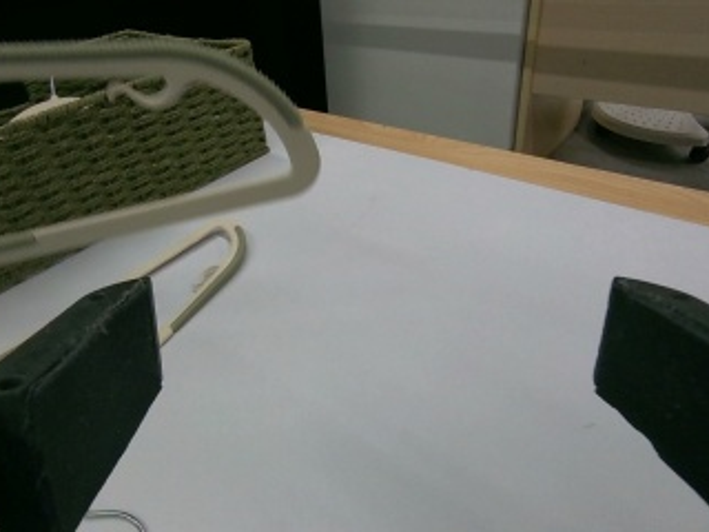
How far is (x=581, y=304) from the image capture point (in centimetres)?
31.5

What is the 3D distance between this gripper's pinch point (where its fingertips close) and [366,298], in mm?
226

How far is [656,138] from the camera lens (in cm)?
162.7

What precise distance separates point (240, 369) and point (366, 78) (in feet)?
5.162

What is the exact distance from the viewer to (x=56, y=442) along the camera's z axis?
0.060m

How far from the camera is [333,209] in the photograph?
1.444ft

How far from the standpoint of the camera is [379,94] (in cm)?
169.3

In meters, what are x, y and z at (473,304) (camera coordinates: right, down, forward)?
(0.078, 0.026, 0.324)

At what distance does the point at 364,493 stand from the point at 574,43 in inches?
55.94

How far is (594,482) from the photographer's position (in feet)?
0.733

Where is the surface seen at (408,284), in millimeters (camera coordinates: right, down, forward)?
(38, 13, 346)

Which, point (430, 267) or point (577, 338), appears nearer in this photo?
point (577, 338)

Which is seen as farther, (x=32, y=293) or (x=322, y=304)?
(x=32, y=293)

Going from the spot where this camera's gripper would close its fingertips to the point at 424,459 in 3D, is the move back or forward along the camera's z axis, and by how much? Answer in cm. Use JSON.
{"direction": "forward", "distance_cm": 12.6}

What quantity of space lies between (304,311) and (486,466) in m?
0.154

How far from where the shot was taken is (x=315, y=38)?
1542 millimetres

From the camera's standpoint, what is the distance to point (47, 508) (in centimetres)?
5.9

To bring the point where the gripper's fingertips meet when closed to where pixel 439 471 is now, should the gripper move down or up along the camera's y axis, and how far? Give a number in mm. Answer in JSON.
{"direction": "down", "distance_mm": 92}

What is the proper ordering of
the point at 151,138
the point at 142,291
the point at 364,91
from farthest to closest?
the point at 364,91 > the point at 151,138 > the point at 142,291

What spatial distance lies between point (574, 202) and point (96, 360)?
0.413 meters

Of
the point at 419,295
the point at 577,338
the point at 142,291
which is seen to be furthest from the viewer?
the point at 419,295

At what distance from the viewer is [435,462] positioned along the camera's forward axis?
23.7cm

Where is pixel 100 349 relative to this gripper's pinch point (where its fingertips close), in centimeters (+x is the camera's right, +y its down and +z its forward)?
(-4.2, 0.6, -4.3)

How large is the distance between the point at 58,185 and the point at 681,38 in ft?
4.498

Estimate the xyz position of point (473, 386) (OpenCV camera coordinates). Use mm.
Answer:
(66, 67, 271)

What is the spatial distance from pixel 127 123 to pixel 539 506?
41.9 centimetres

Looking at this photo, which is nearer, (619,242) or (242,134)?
(619,242)
